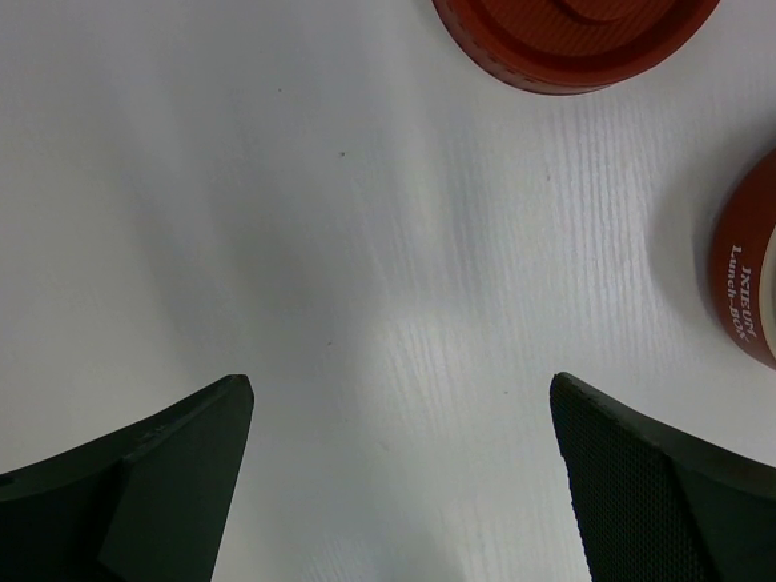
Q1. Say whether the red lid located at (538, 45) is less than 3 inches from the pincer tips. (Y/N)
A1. N.

